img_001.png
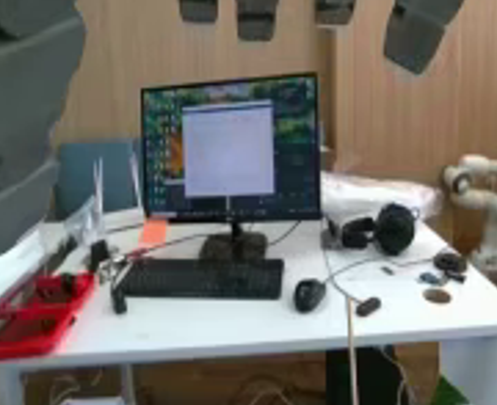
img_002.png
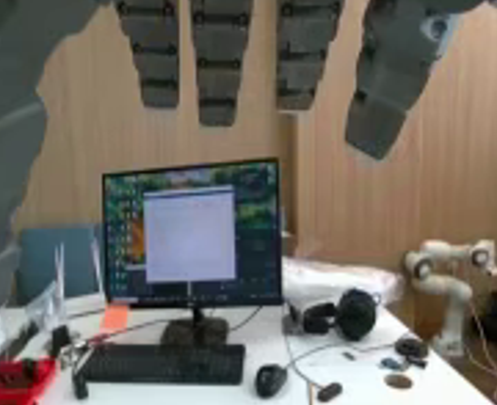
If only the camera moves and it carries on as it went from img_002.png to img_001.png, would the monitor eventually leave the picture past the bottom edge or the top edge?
The top edge.
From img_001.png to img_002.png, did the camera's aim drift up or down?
Up.
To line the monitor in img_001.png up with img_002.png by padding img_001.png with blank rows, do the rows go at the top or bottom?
Top.
